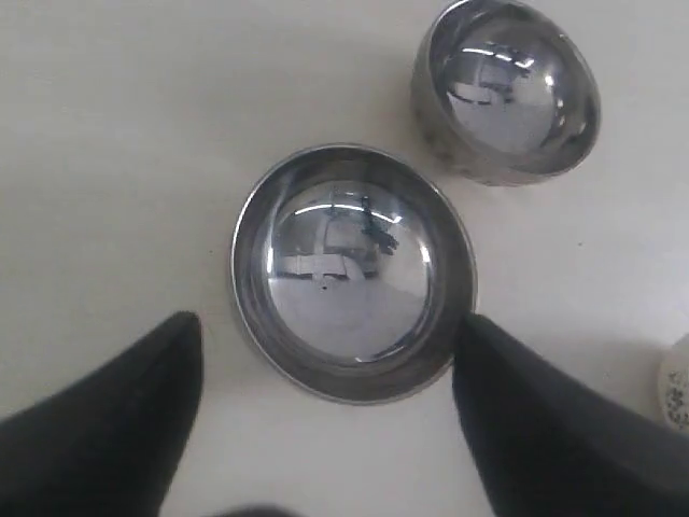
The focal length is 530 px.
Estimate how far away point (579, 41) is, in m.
0.484
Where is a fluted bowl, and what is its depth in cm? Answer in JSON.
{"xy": [505, 93], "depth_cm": 37.7}
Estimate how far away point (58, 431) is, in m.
0.072
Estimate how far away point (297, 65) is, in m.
0.381
